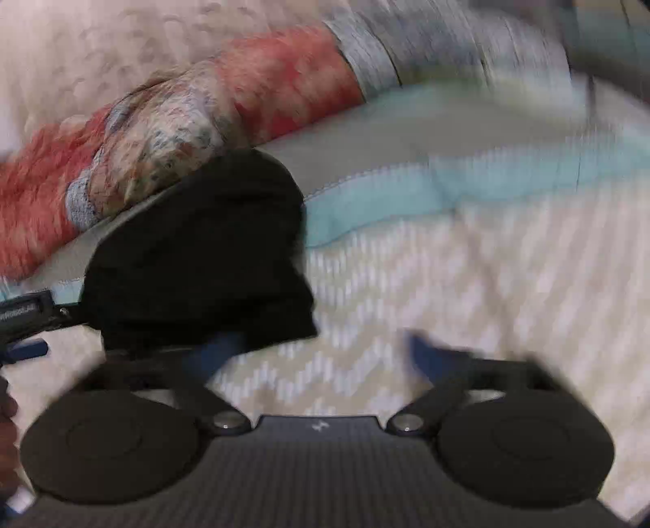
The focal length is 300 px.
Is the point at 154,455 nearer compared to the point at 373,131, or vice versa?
the point at 154,455

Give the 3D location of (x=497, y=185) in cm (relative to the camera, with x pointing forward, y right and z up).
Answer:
(26.8, 18.2, 7.9)

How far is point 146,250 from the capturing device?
9.49 inches

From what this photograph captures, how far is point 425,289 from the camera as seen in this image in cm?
20.6

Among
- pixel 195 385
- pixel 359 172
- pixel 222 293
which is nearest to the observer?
pixel 195 385

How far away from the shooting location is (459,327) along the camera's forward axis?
177 millimetres

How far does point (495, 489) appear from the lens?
3.4 cm

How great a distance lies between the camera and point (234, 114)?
1.536 ft

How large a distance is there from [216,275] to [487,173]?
0.291 metres

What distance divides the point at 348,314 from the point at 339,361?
3.8 cm

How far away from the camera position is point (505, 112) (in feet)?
1.211

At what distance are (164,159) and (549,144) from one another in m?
0.616

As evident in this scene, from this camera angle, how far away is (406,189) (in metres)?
0.303

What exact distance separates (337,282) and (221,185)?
5.62 inches

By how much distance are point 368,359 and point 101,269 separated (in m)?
0.247

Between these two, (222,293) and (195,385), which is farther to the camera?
(222,293)

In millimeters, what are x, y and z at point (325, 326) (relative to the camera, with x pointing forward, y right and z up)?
(216, 3, -46)

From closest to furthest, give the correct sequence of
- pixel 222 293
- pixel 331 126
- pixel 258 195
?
pixel 222 293, pixel 258 195, pixel 331 126

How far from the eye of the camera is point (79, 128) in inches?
30.36

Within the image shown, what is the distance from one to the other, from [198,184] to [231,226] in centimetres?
8.4

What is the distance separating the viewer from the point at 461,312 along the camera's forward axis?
0.184 m

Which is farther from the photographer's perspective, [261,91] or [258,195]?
[261,91]

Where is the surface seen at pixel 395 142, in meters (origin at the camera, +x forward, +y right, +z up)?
(0.394, 0.105, 0.168)
